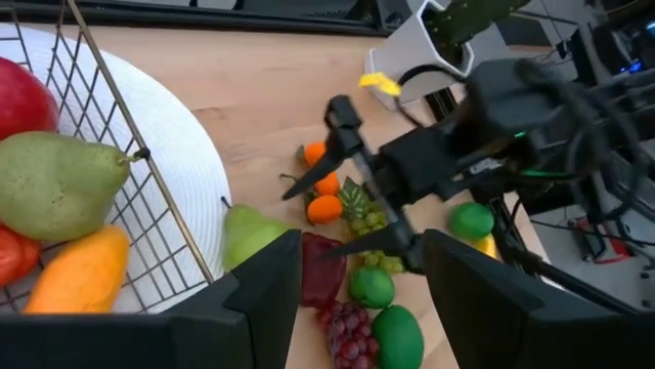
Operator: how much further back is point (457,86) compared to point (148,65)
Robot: 405 mm
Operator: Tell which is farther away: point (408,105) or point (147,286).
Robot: Point (408,105)
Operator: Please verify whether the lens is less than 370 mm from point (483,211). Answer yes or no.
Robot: No
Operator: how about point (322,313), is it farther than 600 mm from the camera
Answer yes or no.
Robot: No
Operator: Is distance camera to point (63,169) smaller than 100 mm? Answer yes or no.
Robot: No
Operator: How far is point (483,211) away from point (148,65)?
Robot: 540 mm
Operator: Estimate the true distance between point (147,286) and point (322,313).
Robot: 187 mm
